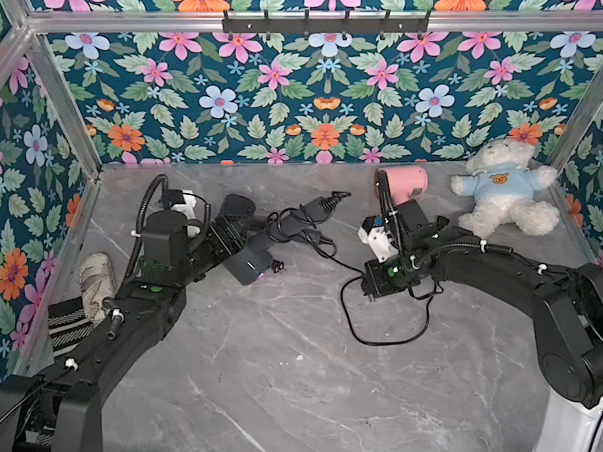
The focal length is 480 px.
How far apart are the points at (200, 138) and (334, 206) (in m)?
0.558
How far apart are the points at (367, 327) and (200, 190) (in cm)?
51.5
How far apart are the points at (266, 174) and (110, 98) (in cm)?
40.1
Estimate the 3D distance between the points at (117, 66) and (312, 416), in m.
0.814
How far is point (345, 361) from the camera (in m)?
0.914
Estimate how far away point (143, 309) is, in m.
0.608
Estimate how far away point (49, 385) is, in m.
0.458
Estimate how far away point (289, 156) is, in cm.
124.2
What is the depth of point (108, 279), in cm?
98.3
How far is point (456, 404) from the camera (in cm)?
86.2
